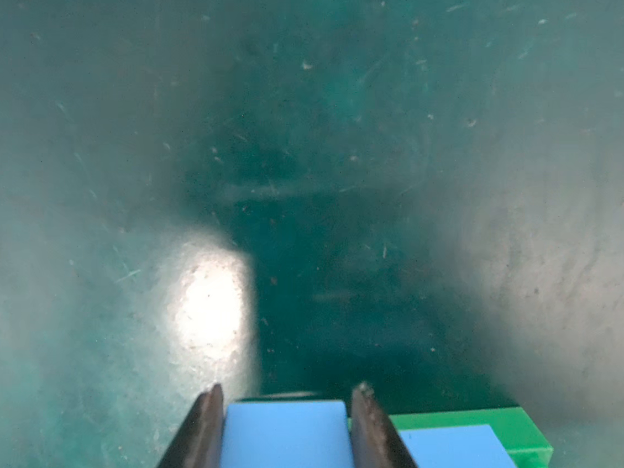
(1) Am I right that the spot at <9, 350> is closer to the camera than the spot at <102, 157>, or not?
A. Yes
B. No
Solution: B
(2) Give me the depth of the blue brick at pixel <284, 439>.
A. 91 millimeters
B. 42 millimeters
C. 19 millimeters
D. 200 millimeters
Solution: A
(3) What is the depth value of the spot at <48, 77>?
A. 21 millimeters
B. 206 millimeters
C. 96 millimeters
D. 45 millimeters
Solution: C
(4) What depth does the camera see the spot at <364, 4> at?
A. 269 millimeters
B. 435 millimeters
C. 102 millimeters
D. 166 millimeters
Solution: C
